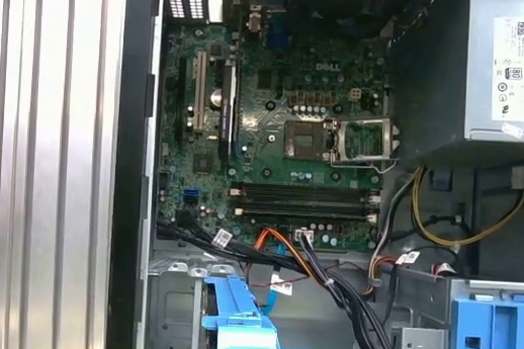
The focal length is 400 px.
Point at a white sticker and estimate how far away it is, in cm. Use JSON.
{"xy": [514, 42], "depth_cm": 29.8}
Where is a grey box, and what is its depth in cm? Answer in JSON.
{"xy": [442, 68], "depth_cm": 33.5}
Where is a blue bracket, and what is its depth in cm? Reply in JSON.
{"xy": [494, 328], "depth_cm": 28.1}
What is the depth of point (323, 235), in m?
0.434
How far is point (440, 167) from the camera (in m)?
0.427
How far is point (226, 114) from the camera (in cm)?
37.4
